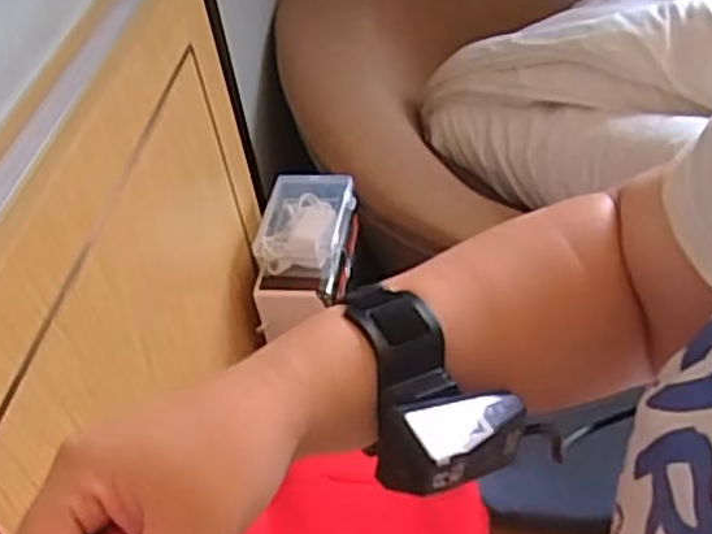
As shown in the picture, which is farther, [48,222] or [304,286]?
[304,286]

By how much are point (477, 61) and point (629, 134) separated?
0.941 ft

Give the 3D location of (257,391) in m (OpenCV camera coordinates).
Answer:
(-0.040, 0.050, 0.331)

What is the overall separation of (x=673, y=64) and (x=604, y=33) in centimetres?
9.3

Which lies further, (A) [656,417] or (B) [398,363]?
(B) [398,363]

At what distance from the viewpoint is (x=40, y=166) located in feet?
1.731

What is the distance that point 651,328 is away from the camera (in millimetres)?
420

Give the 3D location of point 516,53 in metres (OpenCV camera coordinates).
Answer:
(0.219, -0.294, 1.137)

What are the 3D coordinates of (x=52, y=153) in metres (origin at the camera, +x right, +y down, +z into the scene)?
(-0.204, -0.076, 0.541)

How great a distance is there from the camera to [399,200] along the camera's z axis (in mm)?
1049

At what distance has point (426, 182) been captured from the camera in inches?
42.66

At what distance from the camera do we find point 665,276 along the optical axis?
41.4cm

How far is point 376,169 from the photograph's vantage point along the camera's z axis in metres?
1.093

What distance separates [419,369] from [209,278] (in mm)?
568

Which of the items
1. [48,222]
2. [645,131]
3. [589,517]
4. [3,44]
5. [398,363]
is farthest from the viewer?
[645,131]

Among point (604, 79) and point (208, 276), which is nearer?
point (208, 276)

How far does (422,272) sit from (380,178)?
686mm

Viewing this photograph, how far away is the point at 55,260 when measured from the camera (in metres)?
0.529

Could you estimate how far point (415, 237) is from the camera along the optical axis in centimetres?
101.7

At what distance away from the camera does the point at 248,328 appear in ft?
2.994

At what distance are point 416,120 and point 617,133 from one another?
33.6 cm

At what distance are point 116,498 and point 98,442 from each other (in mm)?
22

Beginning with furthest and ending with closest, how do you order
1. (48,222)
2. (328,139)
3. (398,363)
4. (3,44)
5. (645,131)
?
(328,139), (645,131), (3,44), (48,222), (398,363)
